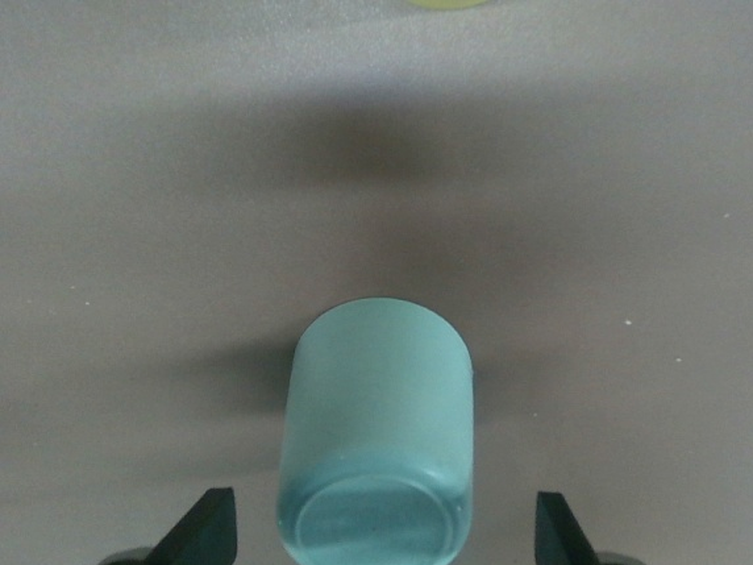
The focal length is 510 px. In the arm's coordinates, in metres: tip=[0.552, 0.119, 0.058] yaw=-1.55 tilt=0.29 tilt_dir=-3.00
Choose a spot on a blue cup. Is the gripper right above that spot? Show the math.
Blue cup: pixel (378, 424)
Spot straight below the gripper: (391, 503)
Offset right in the picture ≈ -0.002 m
Offset up in the picture ≈ 0.035 m
Picture right, in the arm's axes = (cos(yaw), sin(yaw)) = (cos(-1.55), sin(-1.55)) = (0.021, -1.000)
Picture up, in the arm's axes = (-sin(yaw), cos(yaw)) = (1.000, 0.021)
Move = offset right × picture right + offset up × picture up = -0.002 × (0.021, -1.000) + 0.035 × (1.000, 0.021) = (0.035, 0.003) m
Goal = tip + move = (0.552, 0.119) + (0.035, 0.003) = (0.587, 0.122) m
Length of the move = √(0.035² + 0.003²) = 0.035 m
Lined up (within 0.02 m)? 0.035 ≥ 0.02, so no
